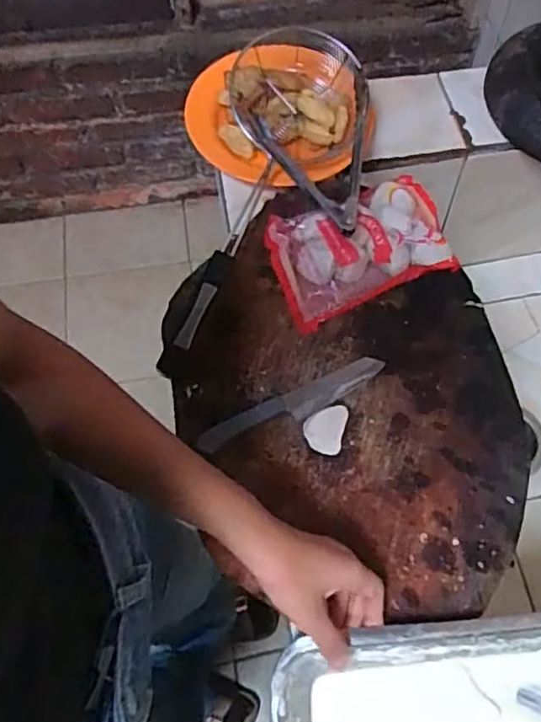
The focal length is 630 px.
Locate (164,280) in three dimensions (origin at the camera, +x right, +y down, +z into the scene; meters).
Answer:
(-0.239, -0.200, 1.525)

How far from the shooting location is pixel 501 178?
756 millimetres

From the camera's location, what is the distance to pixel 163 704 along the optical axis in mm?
847

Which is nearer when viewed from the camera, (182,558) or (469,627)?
(469,627)

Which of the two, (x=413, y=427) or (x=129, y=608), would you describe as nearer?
(x=129, y=608)

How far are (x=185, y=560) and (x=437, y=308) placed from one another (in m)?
0.39

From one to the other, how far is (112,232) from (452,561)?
1264mm

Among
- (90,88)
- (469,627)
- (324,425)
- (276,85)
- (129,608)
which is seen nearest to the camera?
(129,608)

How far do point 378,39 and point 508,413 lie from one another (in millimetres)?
950

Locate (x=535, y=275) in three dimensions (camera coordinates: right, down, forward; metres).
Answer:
(0.427, -0.140, 0.961)

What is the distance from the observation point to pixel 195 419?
1.886 ft

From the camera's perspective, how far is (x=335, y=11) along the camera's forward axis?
1.19 metres

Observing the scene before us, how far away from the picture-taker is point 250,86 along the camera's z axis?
71.7cm

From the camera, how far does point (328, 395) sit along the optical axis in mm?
579

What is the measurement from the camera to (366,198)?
65.0 centimetres

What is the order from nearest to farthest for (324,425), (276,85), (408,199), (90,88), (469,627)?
(469,627) < (324,425) < (408,199) < (276,85) < (90,88)

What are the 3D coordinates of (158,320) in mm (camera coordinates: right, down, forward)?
(-247, -103, 1500)

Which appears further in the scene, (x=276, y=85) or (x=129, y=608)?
(x=276, y=85)

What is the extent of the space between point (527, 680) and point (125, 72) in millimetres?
1183

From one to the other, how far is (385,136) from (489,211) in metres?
0.21

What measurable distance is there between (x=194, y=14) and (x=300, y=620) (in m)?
1.11

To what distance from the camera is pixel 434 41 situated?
1.21m

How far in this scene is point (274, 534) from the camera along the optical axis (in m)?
0.45
